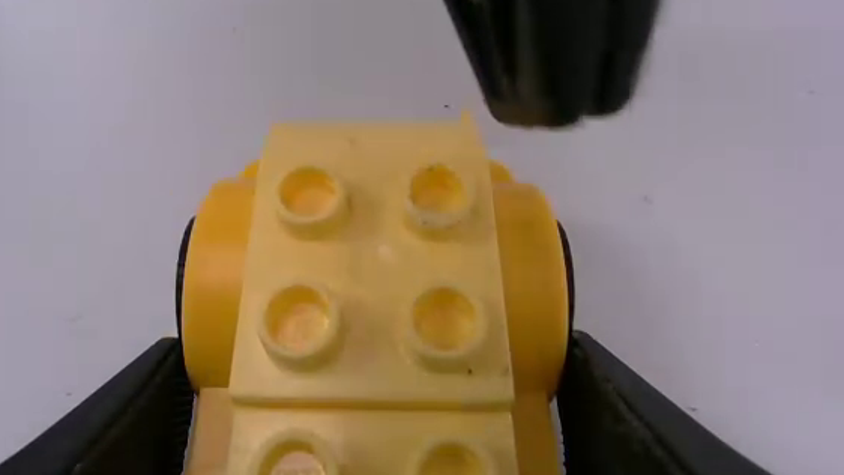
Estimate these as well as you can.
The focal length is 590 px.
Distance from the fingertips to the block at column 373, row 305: 3.1cm.
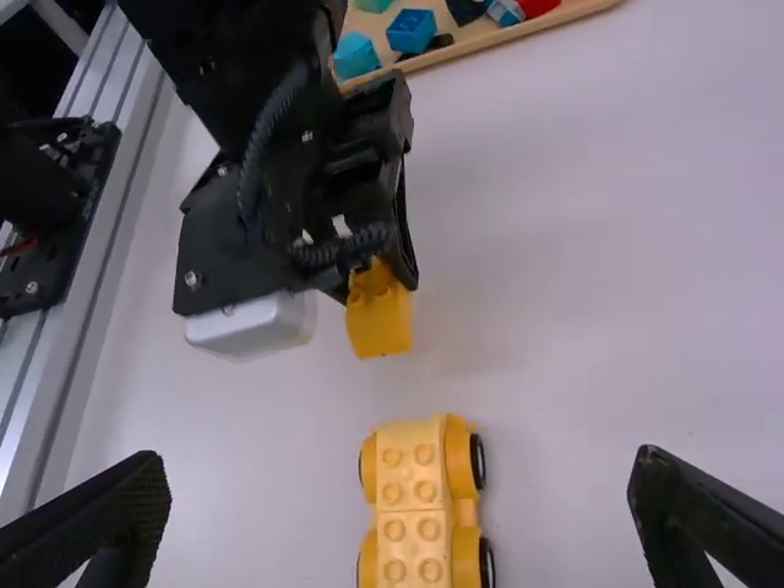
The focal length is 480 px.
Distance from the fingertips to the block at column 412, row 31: 40.5cm.
